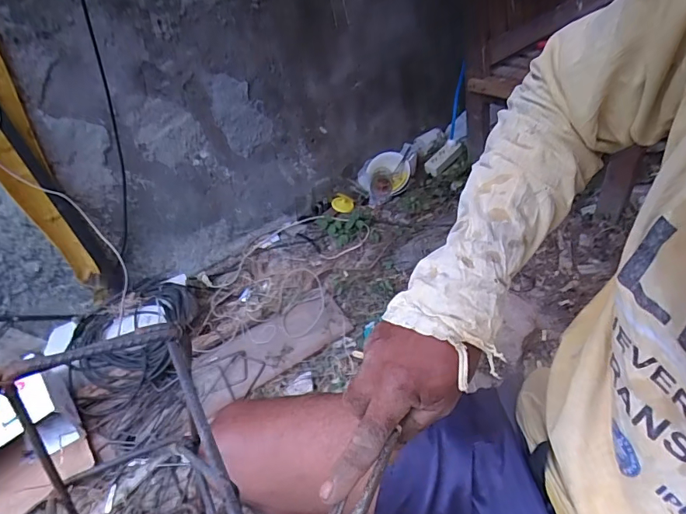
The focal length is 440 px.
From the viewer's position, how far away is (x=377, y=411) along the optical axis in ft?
0.980

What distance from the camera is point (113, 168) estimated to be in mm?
1138

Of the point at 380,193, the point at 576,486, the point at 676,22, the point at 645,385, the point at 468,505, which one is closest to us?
the point at 676,22

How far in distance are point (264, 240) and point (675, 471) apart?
1.272 metres

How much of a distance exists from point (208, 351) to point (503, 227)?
935mm

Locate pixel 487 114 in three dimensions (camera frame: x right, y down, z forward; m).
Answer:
(0.468, -0.462, 1.414)

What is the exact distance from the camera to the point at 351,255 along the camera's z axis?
131.2cm

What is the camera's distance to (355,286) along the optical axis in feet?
3.877

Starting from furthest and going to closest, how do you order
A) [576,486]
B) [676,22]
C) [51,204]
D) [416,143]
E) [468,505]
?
[416,143], [51,204], [468,505], [576,486], [676,22]

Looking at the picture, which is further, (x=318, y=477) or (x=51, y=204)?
(x=51, y=204)

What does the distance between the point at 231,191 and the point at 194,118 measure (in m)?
0.246

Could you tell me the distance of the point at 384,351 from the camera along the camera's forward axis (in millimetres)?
315

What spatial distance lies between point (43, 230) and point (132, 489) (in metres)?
0.660

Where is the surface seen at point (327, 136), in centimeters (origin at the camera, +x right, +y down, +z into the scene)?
(-5.3, -40.9, 147.8)

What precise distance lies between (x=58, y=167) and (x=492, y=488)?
115.7 centimetres

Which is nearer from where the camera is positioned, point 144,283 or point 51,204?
point 51,204

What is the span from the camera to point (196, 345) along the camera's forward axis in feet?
3.638

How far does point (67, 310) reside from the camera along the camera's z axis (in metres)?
1.210

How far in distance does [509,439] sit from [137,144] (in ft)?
3.609

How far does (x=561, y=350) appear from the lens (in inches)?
15.42

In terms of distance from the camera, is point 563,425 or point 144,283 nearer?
point 563,425

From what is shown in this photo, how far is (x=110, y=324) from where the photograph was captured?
1.139 metres

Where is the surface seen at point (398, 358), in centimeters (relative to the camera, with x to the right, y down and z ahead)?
(3.9, 7.1, 30.7)
